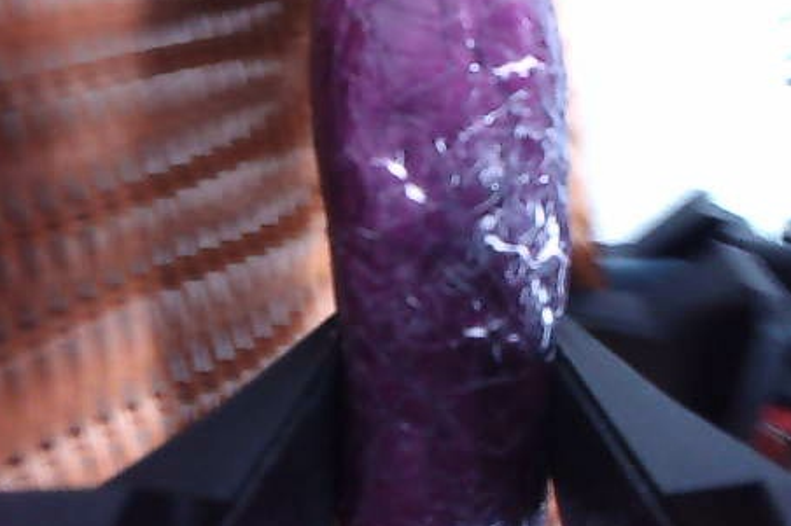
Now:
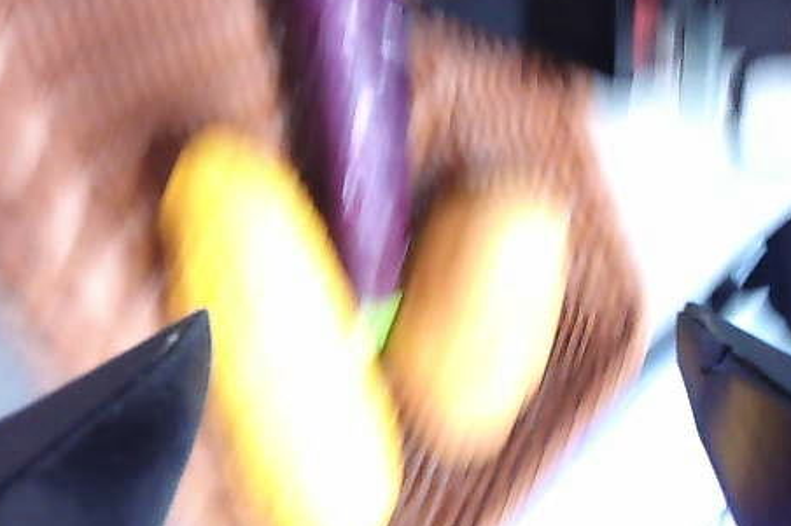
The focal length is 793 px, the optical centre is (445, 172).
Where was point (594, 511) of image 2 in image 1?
on the gripper
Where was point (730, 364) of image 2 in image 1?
on the gripper
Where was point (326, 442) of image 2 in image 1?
on the gripper
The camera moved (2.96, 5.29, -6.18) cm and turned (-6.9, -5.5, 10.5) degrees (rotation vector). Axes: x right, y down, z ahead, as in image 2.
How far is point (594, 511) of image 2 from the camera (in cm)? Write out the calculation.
In image 1: it moves with the camera, so can't triangulate
Depth ~ 6.4 cm
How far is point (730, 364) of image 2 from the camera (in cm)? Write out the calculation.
In image 1: it moves with the camera, so can't triangulate
Depth ~ 9.4 cm
